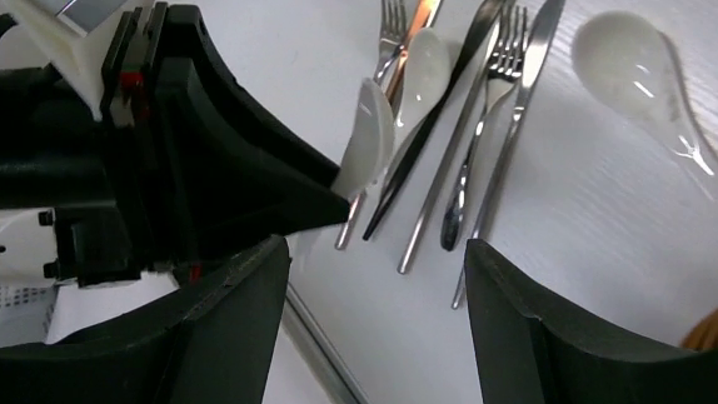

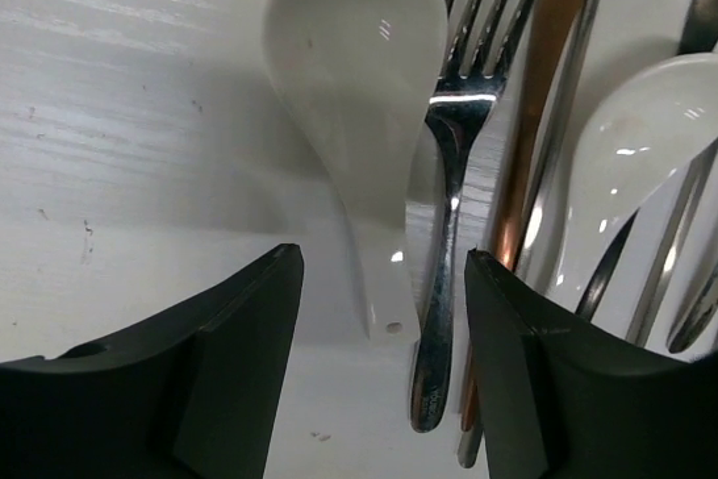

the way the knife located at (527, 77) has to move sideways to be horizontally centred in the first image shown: left.
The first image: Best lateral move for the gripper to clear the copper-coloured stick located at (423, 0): left.
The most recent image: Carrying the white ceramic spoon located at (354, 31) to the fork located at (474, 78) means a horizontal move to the right in the frame.
